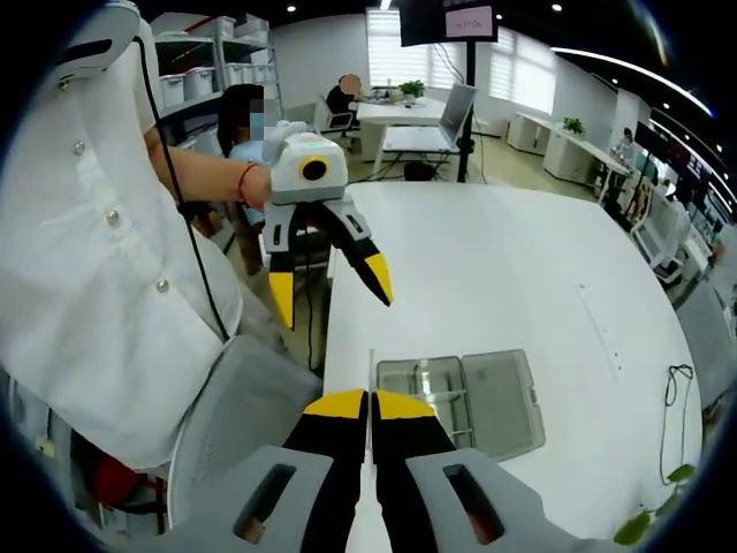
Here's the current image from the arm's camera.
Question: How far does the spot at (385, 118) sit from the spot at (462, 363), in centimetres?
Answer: about 207 centimetres

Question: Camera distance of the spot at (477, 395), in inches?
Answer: about 11 inches

